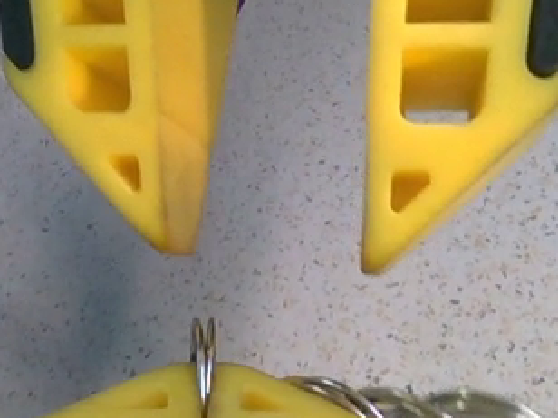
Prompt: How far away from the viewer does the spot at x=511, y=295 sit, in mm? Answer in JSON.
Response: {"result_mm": 333}

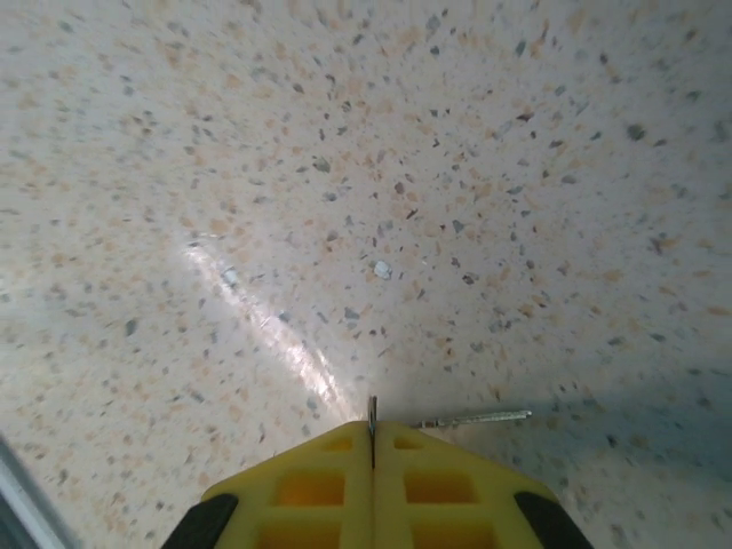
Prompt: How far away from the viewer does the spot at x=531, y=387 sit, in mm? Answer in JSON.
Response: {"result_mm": 101}

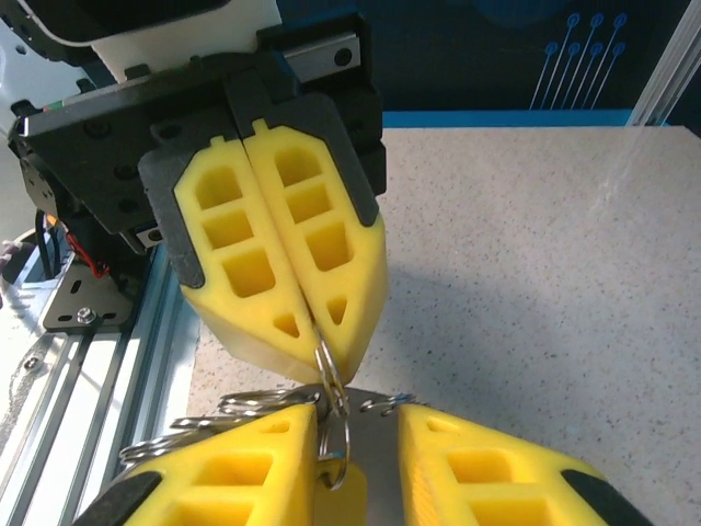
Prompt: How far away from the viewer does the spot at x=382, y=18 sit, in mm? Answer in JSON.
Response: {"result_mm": 585}

